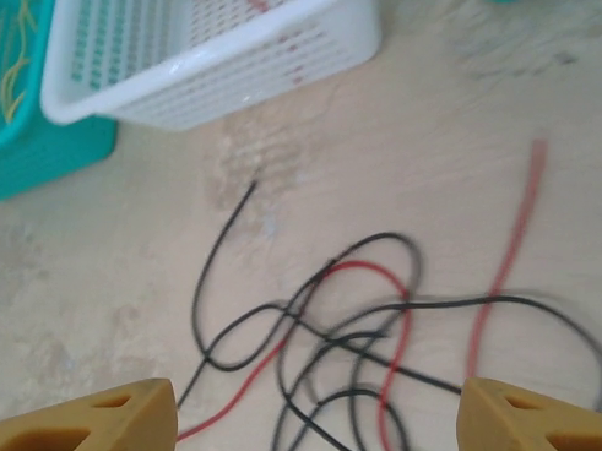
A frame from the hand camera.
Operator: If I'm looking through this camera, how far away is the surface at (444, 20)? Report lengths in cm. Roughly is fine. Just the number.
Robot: 33
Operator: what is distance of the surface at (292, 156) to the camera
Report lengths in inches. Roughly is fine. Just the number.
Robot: 14
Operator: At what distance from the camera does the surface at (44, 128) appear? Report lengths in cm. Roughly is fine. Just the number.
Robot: 39
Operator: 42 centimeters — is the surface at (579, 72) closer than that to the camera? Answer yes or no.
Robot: Yes.
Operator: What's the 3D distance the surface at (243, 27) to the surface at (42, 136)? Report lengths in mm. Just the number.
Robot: 222
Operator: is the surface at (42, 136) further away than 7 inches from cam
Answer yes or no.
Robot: Yes.
